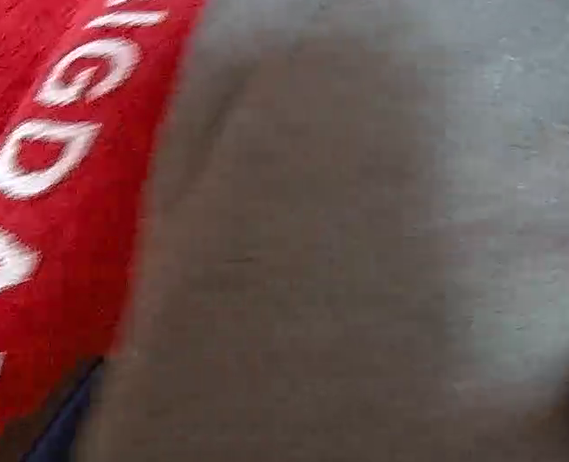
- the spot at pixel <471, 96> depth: 13 cm
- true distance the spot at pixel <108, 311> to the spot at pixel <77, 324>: 1 cm
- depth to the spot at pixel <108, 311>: 13 cm
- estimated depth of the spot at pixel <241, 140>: 13 cm
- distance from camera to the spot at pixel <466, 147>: 13 cm
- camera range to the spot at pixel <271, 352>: 11 cm
